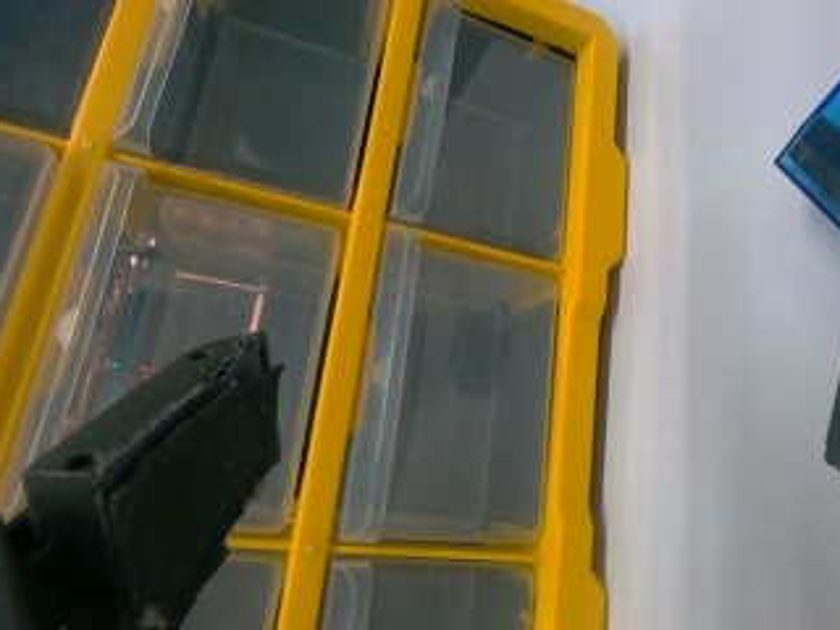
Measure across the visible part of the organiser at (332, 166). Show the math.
Real size ≈ 21.0 cm
Opposite edges: (3, 315), (602, 315)
Apparent size = 602 - 3 = 599 px
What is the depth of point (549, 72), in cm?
28.2
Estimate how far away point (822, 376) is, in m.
0.16
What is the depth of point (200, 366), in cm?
8.0
